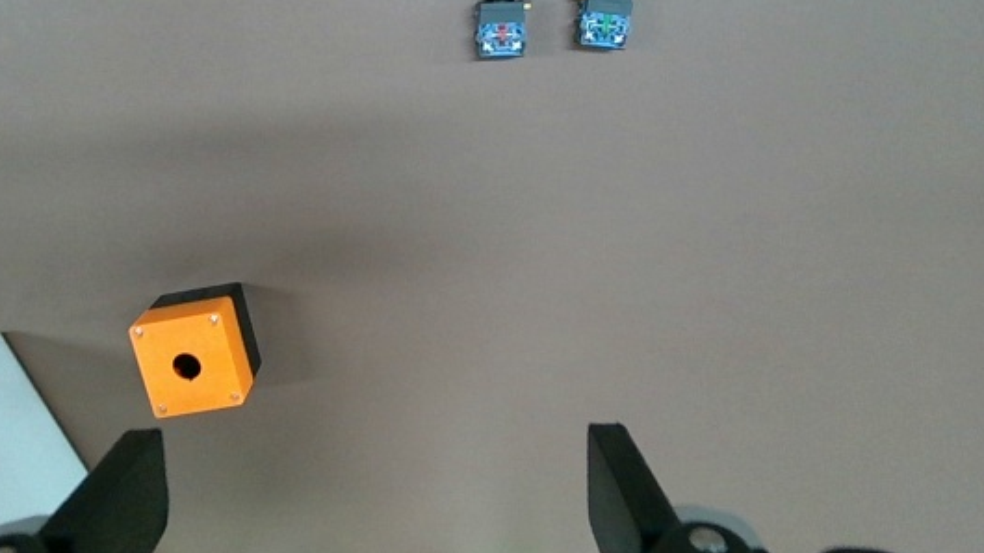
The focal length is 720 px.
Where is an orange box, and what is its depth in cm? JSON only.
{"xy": [194, 342], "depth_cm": 53.5}
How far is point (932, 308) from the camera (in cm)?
59.2
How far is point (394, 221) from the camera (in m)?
0.579
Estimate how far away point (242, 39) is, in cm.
54.7
